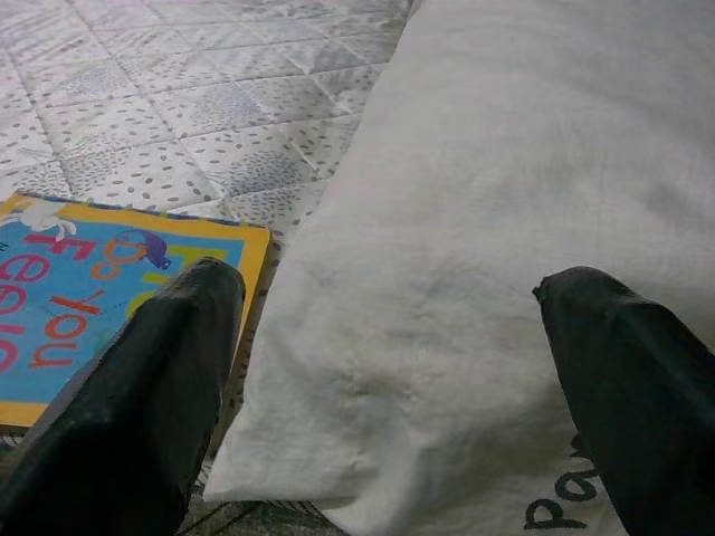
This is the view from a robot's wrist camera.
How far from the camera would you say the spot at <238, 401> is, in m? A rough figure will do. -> 0.25 metres.
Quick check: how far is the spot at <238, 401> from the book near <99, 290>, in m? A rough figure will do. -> 0.12 metres.
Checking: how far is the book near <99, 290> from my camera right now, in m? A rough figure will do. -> 0.29 metres.
